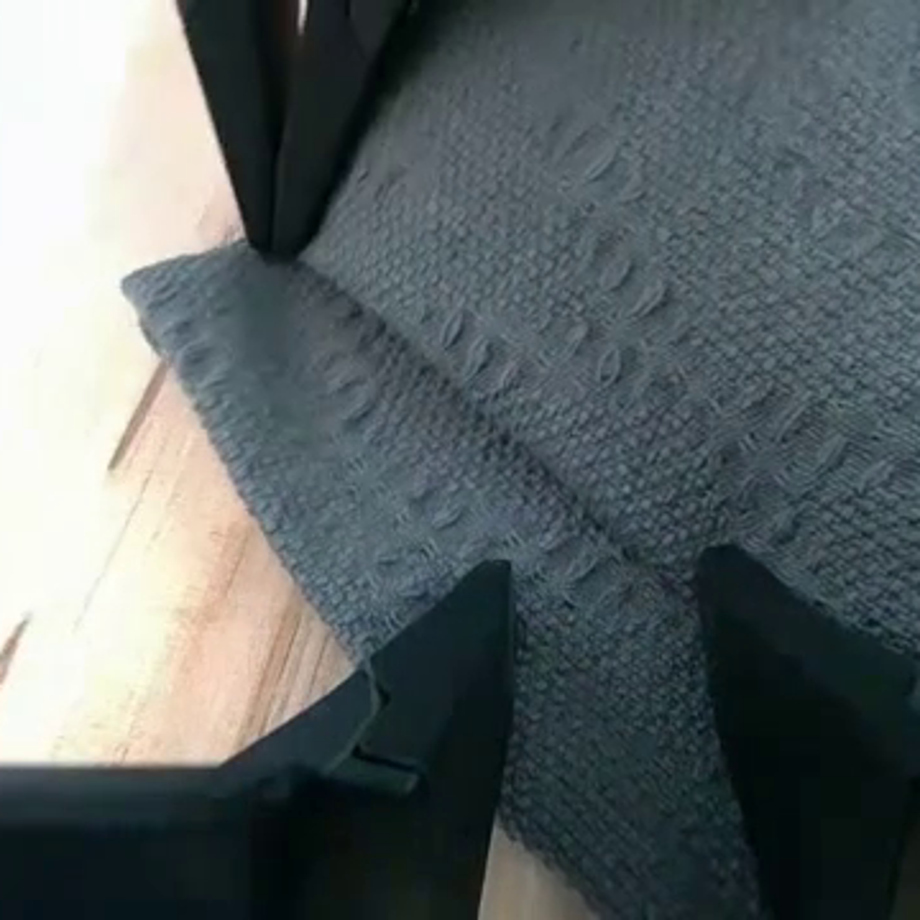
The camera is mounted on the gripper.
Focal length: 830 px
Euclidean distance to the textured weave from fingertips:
53 millimetres
